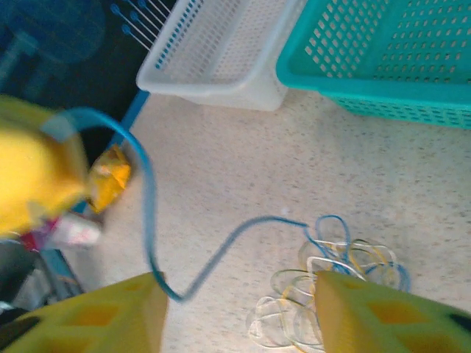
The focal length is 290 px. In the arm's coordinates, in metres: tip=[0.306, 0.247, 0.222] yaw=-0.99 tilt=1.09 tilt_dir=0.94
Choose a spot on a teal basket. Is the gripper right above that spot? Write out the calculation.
Teal basket: at (391, 59)
Spot straight below the gripper: (379, 320)
Error right in the image ~ 0.080 m
Error up in the image ~ 0.264 m
Image right, in the arm's axes = (cos(yaw), sin(yaw)) = (cos(-0.99), sin(-0.99)) = (0.549, -0.836)
Image up, in the arm's axes = (-sin(yaw), cos(yaw)) = (0.836, 0.549)
Move = error right * image right + error up * image up = 0.080 * (0.549, -0.836) + 0.264 * (0.836, 0.549) = (0.265, 0.078) m
New position = tip + move = (0.306, 0.247) + (0.265, 0.078) = (0.571, 0.325) m
Distance to move = sqrt(0.265**2 + 0.078**2) = 0.276 m
Lined up (within 0.02 m)? 0.276 >= 0.02, so no
